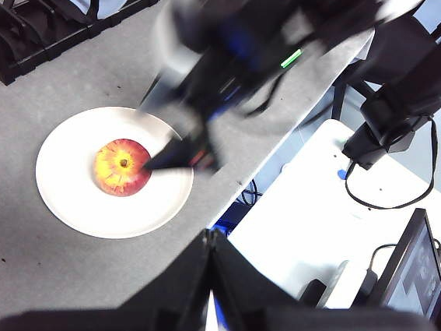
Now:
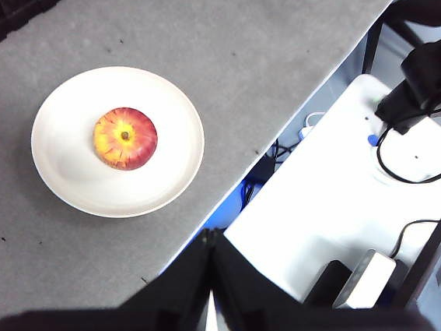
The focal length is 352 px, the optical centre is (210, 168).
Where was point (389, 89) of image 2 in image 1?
[352, 131]
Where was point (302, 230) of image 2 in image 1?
[283, 253]
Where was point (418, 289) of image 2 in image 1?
[388, 294]
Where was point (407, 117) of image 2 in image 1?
[369, 151]
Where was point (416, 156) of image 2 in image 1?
[380, 189]
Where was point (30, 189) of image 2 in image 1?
[31, 214]
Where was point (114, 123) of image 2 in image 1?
[115, 151]
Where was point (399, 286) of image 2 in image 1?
[369, 290]
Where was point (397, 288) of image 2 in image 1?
[368, 292]
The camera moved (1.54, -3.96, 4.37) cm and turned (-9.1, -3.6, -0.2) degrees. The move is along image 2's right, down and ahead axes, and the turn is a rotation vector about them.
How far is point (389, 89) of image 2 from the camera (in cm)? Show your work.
Same point in image 1: (352, 131)
Lens distortion: small
Without the rotation = (352, 131) rotated by (9.1, 3.6, 0.2) degrees = (384, 72)
Shift in y = 72 − 89 = -17 px
Pixels from centre = 72 − 168 = -96 px
Depth = (focal length × move down − pixels from centre × move ahead) ÷ shift = (352 × (-3.96) − (-96) × 4.37) ÷ (-17) = (-1393.92 − (-419.52)) ÷ (-17) = -974.4 ÷ (-17) = 57.3 cm
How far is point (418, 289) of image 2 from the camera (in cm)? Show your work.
Same point in image 1: (388, 294)
Lens distortion: small
Without the rotation = (388, 294) rotated by (9.1, 3.6, 0.2) degrees = (408, 238)
Shift in y = 238 − 289 = -51 px
Pixels from centre = 238 − 168 = 70 px
Depth = (focal length × move down − pixels from centre × move ahead) ÷ shift = (352 × (-3.96) − 70 × 4.37) ÷ (-51) = (-1393.92 − 305.9) ÷ (-51) = -1699.82 ÷ (-51) = 33.3 cm
